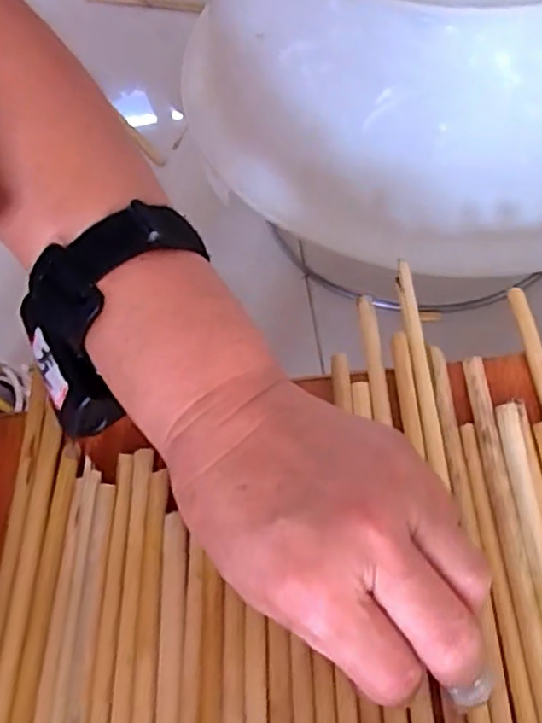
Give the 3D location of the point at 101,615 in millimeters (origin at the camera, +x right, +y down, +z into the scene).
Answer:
(-69, 104, 288)

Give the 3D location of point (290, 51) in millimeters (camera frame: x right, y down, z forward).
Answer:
(12, -192, 364)

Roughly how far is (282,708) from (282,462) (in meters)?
0.103

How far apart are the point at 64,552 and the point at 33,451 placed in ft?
0.165

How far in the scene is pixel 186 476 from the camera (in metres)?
0.238

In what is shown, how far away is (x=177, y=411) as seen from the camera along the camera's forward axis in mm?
240

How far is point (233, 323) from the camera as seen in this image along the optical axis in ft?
0.809

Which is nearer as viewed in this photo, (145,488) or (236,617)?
(236,617)

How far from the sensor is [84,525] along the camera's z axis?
0.301 metres

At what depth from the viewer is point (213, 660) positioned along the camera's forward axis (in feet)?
0.893

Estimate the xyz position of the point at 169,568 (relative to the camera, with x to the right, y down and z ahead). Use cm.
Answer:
(-4.2, 8.7, 29.1)

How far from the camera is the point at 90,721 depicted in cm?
27.5

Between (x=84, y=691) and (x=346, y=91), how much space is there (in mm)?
326

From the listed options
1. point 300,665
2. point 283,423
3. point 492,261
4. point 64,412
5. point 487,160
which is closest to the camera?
point 283,423

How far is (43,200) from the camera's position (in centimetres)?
24.9

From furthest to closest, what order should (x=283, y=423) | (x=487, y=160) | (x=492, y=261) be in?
(x=492, y=261) → (x=487, y=160) → (x=283, y=423)

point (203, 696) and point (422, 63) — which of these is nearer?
point (203, 696)

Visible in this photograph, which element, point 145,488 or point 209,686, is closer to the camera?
point 209,686

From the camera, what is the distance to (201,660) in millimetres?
275

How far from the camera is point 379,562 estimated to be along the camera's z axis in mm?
208

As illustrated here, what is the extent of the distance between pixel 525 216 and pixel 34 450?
12.39 inches

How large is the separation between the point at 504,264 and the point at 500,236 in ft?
0.067

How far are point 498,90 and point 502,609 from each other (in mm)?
261
